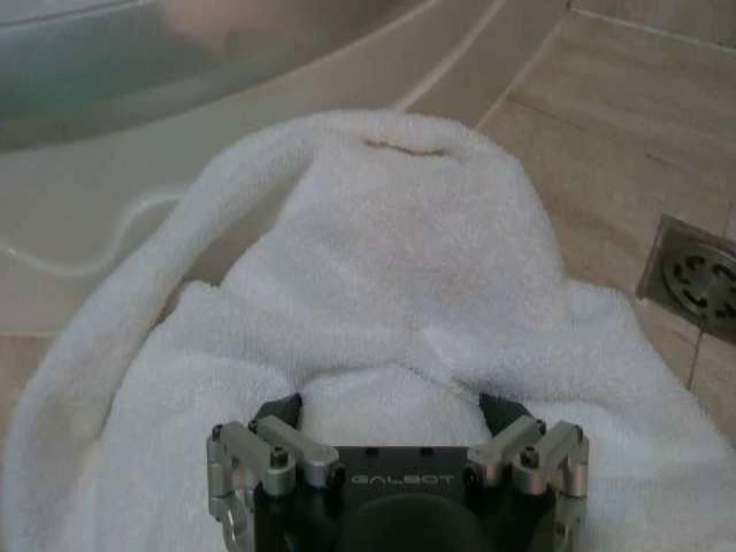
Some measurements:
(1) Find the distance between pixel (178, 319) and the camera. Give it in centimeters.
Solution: 22.7
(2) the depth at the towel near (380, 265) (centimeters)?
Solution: 23.1
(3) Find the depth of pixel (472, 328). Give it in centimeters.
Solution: 22.1
